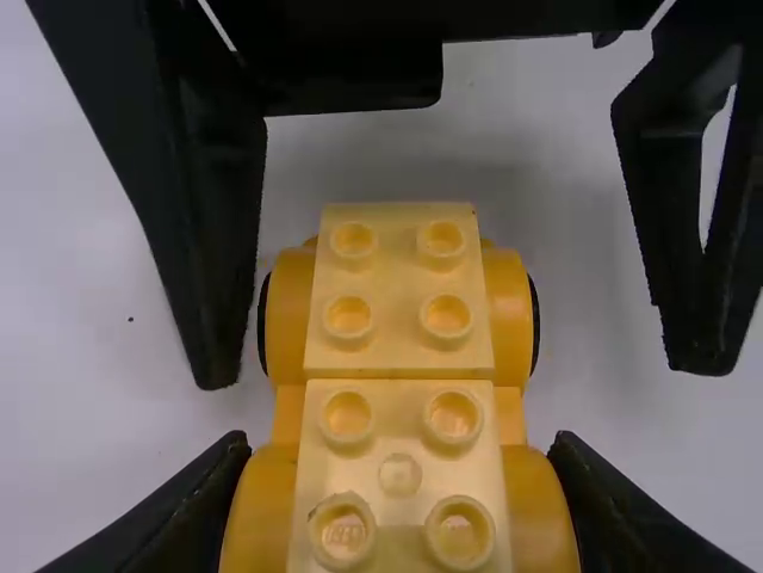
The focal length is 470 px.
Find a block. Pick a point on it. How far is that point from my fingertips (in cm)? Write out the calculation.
Where the fingertips would meet: at (394, 460), depth ≈ 9.5 cm
Block: at (401, 492), depth ≈ 6.6 cm
Ahead = object depth - fingertip depth = 6.6 - 9.5 = -2.9 cm
Right of the fingertips ≈ 0.1 cm
Down from the fingertips ≈ -0.6 cm
Straight-line distance = √(ahead² + right² + down²) = √((-2.9)² + 0.1² + (-0.6)²) = 3.0 cm
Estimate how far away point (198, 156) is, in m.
0.085
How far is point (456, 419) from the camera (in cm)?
7.3
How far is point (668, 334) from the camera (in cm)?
9.9
